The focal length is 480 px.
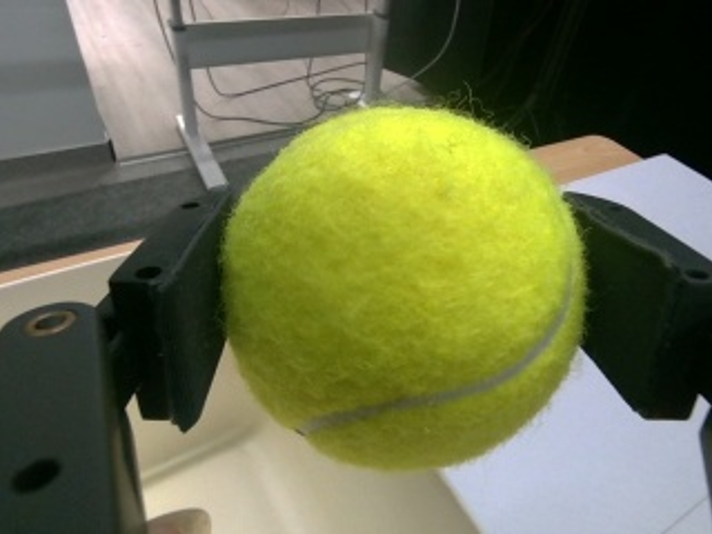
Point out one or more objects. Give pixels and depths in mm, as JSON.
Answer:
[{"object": "yellow tennis ball", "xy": [399, 285], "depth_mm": 78}]

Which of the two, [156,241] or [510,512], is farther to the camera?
[510,512]

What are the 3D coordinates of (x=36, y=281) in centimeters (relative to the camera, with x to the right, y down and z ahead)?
(-12.6, 0.6, 19.2)

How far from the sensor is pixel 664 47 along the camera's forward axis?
4.091 feet

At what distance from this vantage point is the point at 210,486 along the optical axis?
276 mm

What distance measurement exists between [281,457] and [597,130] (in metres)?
1.542

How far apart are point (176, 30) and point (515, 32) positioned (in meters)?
1.136

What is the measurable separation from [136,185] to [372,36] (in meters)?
1.095

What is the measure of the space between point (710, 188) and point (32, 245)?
1.563m

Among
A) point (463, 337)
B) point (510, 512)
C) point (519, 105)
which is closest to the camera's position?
point (463, 337)

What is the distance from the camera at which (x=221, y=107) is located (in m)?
2.086

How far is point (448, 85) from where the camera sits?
199.8 centimetres

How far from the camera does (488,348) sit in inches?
3.07

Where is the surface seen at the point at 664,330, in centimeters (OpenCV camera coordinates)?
(5.1, 1.1, 7.9)

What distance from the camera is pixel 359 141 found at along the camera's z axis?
0.085 meters

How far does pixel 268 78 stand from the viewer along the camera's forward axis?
2360mm

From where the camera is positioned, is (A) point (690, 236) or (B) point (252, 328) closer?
(B) point (252, 328)

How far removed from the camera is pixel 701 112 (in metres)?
1.202
